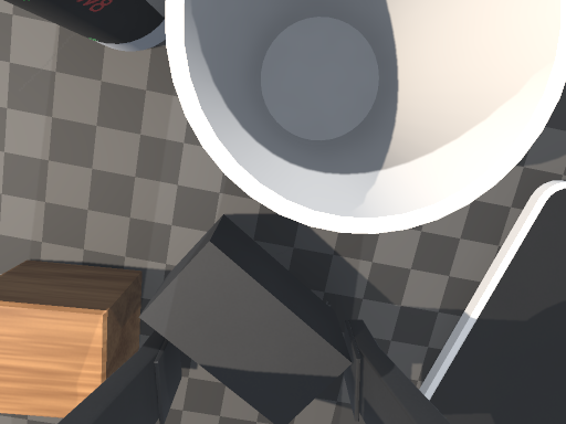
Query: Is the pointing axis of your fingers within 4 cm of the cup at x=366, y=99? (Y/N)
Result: N.
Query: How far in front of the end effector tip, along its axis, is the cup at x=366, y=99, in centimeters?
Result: 1.2 cm.
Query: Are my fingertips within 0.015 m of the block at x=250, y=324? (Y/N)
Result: N.
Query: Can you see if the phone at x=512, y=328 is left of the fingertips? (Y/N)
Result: N.
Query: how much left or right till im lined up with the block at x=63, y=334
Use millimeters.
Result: Left by 60 mm.
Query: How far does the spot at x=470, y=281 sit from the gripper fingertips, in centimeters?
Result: 8.7 cm.
